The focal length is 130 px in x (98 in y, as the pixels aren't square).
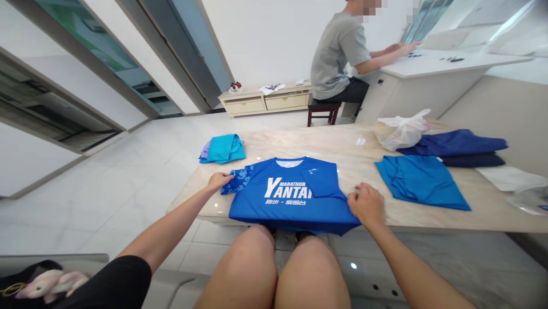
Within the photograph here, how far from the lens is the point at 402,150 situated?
596mm

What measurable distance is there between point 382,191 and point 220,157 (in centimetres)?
73.5

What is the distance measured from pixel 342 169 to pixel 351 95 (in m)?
0.973

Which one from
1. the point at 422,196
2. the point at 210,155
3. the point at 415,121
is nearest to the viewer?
the point at 422,196

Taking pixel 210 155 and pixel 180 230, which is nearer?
pixel 180 230

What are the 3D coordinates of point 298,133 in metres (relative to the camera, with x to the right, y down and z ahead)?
(0.176, -0.188, 0.868)

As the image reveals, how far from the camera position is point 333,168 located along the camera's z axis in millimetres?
584

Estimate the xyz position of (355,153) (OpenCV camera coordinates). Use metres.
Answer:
(0.403, -0.011, 0.638)

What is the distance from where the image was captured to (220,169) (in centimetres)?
70.5

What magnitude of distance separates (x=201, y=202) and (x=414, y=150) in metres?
0.855

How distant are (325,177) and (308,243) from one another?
0.326 metres

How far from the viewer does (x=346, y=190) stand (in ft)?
1.615

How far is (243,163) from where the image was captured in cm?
72.3

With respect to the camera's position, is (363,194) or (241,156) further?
(241,156)

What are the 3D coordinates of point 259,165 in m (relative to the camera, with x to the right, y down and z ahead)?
(-0.060, 0.068, 0.669)

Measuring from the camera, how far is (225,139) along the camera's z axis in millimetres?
753

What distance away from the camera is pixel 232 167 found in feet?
2.314

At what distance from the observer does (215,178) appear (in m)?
0.523

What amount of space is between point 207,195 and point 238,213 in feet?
0.495

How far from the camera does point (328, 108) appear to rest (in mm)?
1204

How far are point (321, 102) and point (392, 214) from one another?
115.5cm

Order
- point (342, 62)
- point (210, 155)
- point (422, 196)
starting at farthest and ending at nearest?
point (342, 62), point (210, 155), point (422, 196)

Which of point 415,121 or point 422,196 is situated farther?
point 415,121
